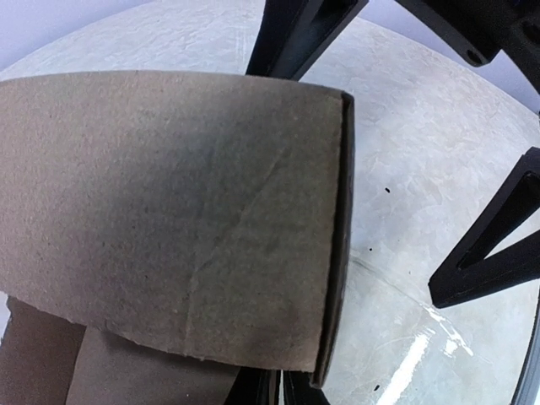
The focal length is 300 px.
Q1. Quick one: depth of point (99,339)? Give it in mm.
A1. roughly 124 mm

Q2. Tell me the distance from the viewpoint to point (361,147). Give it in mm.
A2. roughly 227 mm

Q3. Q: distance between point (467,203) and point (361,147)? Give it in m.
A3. roughly 0.099 m

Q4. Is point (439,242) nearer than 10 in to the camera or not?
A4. yes

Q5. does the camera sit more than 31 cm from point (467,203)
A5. no

